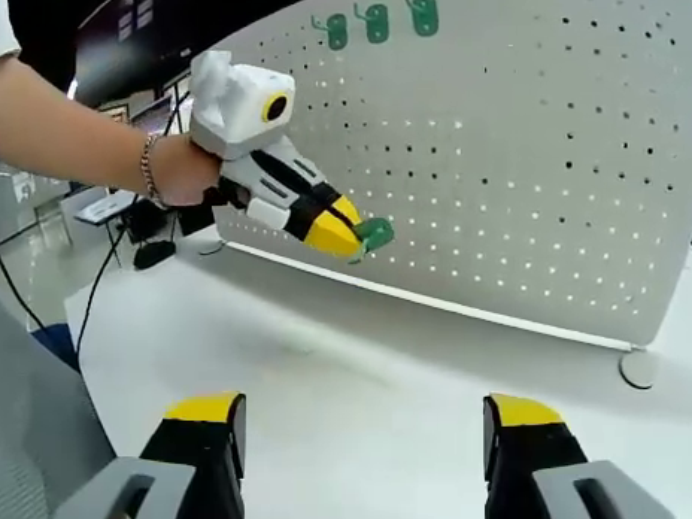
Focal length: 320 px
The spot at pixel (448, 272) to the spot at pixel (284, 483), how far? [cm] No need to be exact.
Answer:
approx. 26 centimetres
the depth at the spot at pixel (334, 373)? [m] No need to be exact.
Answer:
approx. 0.28 metres
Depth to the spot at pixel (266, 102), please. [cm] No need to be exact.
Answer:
approx. 21 centimetres
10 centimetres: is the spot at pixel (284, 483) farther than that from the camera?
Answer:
yes
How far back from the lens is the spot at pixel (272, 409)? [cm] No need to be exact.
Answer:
approx. 25 centimetres
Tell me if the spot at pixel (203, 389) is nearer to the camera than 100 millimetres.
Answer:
no
